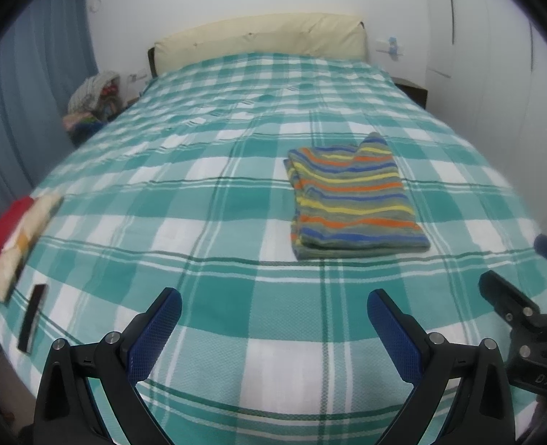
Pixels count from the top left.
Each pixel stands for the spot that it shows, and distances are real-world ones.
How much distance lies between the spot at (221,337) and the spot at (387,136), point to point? Somewhere around 21.2 in.
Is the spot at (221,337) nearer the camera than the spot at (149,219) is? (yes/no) yes
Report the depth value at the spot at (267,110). 26.9 in.
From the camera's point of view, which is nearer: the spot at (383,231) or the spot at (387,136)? The spot at (383,231), by the look of it.
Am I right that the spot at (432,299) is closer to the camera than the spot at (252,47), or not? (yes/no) yes
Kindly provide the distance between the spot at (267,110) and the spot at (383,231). roughly 23.4 in
